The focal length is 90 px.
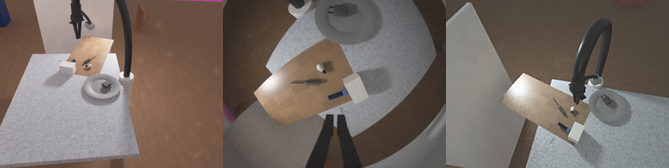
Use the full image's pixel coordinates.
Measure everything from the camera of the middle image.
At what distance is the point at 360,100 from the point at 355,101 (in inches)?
0.61

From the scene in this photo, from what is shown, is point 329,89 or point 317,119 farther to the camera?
point 317,119

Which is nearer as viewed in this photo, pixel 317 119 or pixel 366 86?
pixel 366 86

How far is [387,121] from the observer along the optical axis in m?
1.429

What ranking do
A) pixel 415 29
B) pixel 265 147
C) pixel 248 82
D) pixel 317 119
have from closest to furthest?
pixel 415 29 < pixel 265 147 < pixel 317 119 < pixel 248 82

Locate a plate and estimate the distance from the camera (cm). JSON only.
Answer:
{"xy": [348, 25], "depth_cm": 24.2}

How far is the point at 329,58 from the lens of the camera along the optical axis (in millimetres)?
288

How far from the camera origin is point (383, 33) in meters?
0.247

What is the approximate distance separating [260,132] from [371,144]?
7.695ft

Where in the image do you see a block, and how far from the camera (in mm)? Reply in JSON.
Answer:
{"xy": [355, 88], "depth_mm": 267}

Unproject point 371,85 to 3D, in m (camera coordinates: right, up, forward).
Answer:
(0.143, -0.006, 0.323)

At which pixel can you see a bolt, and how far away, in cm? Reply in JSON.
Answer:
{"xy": [338, 94], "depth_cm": 31.3}

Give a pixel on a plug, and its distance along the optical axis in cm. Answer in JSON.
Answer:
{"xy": [339, 10], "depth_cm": 20.6}

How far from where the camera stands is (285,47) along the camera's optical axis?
269 mm

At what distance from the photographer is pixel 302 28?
0.247 metres

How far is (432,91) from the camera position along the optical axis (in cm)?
119.9

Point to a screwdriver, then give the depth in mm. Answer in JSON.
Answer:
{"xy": [309, 82], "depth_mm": 301}

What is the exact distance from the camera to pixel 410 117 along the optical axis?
4.757 feet

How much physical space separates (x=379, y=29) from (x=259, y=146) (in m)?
0.786

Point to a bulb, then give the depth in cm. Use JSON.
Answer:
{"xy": [321, 68], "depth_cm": 27.9}

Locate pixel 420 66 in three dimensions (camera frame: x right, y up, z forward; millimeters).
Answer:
(443, 89, 284)

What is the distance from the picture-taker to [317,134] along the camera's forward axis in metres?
0.688

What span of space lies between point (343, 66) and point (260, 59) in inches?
56.49
